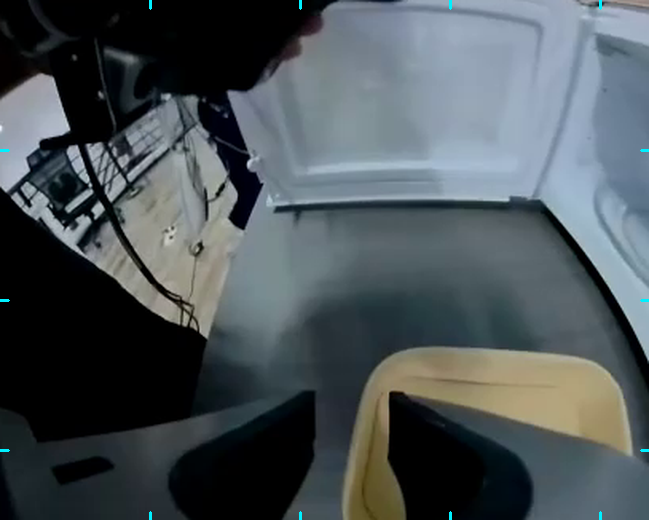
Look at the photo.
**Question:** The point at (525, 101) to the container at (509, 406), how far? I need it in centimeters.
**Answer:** 27.7

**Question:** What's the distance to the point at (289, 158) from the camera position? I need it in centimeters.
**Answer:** 27.2

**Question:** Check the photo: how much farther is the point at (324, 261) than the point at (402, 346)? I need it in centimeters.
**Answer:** 7.6

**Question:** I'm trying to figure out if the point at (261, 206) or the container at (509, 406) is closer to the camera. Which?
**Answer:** container at (509, 406)

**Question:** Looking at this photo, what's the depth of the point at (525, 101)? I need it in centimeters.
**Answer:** 17.1

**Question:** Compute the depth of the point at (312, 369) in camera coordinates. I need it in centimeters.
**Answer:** 17.4

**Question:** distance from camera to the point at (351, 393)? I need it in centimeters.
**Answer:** 15.6

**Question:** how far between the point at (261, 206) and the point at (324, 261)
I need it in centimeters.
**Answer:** 15.5

